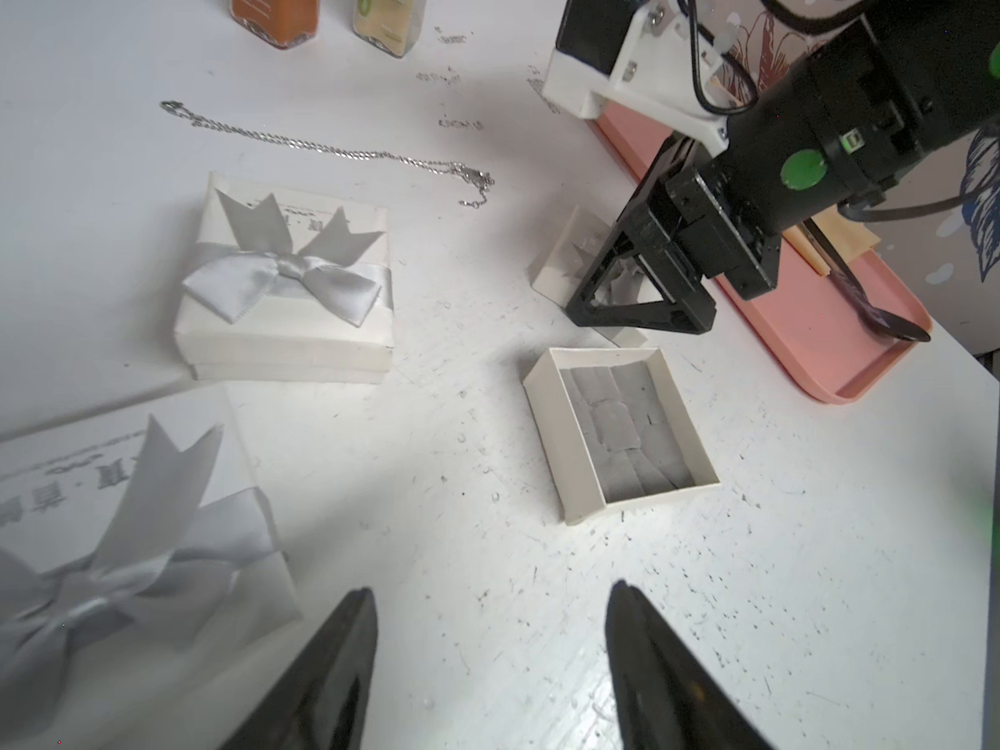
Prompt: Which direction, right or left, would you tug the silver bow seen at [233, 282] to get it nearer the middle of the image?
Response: Right

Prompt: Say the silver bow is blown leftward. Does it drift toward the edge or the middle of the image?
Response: The edge

